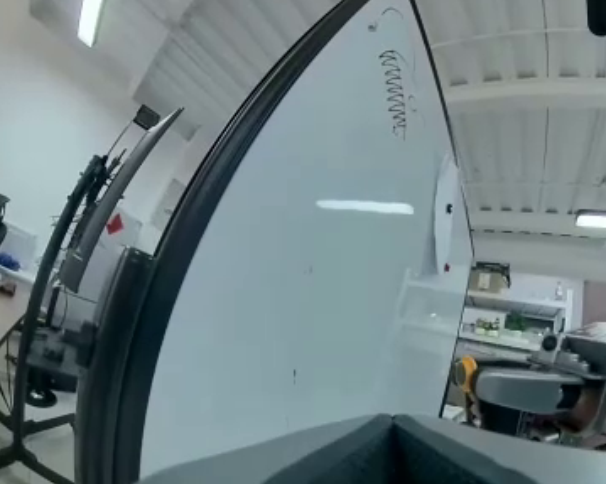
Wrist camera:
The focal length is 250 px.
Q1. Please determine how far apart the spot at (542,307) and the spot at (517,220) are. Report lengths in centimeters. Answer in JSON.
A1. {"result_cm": 120.0}

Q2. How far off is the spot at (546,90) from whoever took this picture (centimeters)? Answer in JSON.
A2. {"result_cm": 104.5}

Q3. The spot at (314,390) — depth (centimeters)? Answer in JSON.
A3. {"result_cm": 28.4}

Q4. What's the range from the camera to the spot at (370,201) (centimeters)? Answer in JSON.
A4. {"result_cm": 34.9}

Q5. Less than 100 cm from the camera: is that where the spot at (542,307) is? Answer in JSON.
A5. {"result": false}

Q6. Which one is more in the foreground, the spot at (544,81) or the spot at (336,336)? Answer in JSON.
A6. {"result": "spot at (336,336)"}

